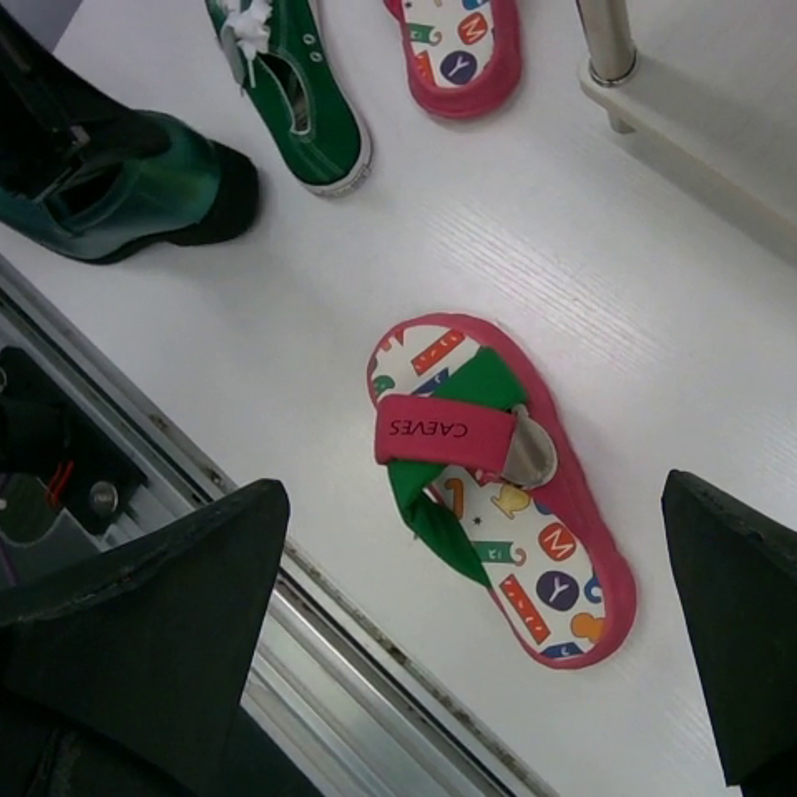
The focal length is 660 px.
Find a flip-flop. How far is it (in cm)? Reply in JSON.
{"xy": [543, 555], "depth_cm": 40.8}
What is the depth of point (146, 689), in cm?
8.9
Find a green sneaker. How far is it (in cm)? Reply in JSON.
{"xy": [269, 37], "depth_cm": 45.2}
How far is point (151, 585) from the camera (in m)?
0.09
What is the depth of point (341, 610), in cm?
48.7
